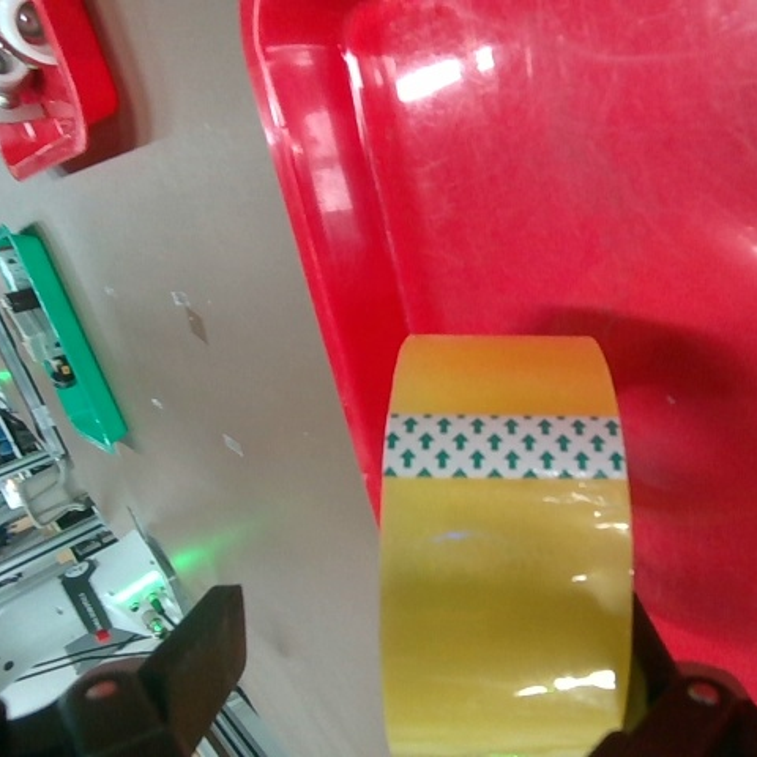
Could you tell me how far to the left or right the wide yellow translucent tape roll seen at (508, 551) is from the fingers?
That's 1.8 cm right.
